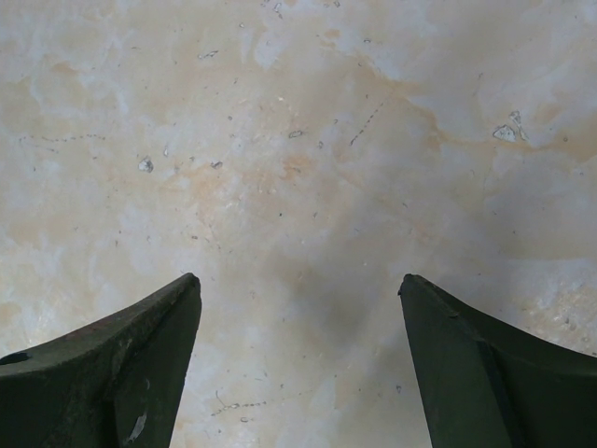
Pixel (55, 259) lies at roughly 24 centimetres from the camera.
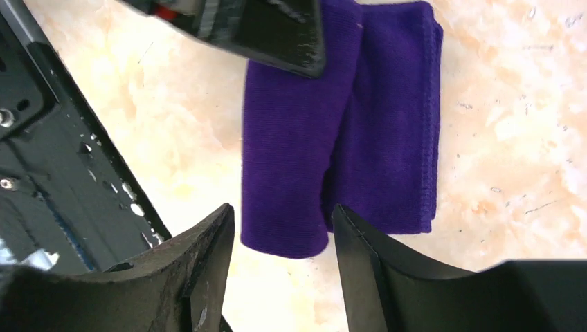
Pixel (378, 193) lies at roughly 19 centimetres from the camera.
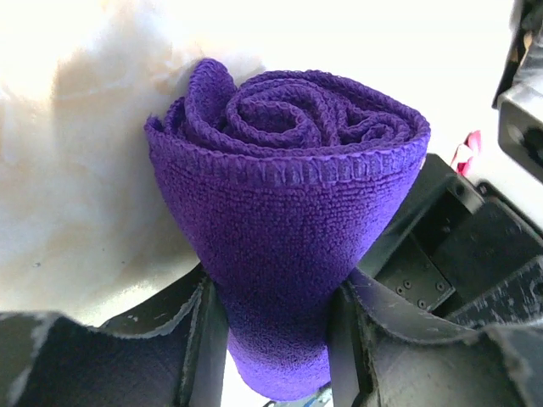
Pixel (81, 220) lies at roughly 10 centimetres from the camera.
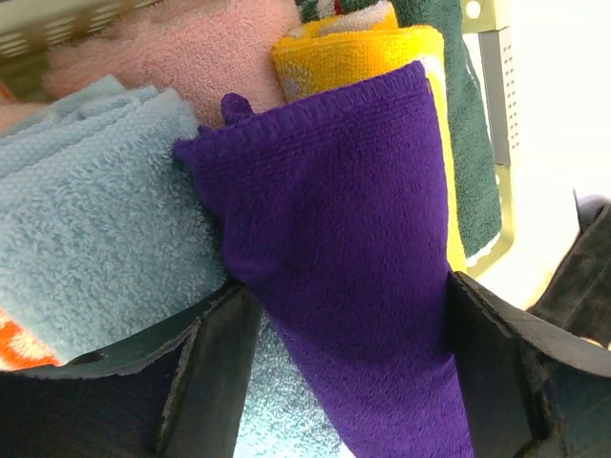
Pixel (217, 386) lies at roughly 11 centimetres from the camera.
